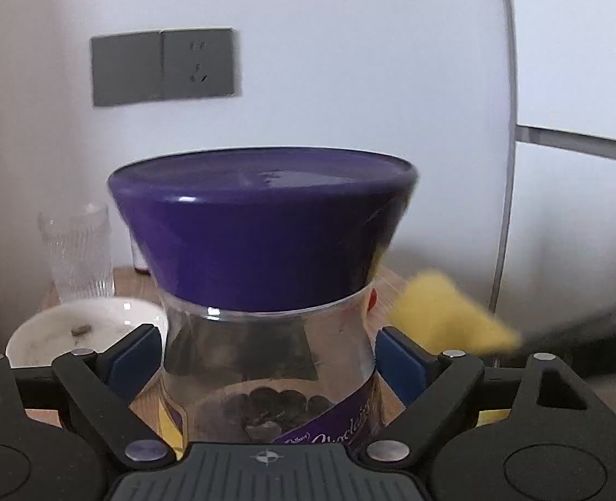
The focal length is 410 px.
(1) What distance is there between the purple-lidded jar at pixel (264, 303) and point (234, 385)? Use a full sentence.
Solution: The vector from the purple-lidded jar at pixel (264, 303) to point (234, 385) has a length of 3.0cm.
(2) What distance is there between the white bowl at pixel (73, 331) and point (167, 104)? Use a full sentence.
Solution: The vector from the white bowl at pixel (73, 331) to point (167, 104) has a length of 27.5cm.
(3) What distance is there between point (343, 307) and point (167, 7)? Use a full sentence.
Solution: The vector from point (343, 307) to point (167, 7) has a length of 44.4cm.
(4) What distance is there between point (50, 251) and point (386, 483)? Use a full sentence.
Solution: The vector from point (50, 251) to point (386, 483) has a length of 39.1cm.
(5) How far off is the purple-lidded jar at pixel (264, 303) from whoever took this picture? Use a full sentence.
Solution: Looking through the camera, the purple-lidded jar at pixel (264, 303) is about 10.3cm away.
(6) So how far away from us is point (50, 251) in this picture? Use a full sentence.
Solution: The camera is separated from point (50, 251) by 34.6cm.
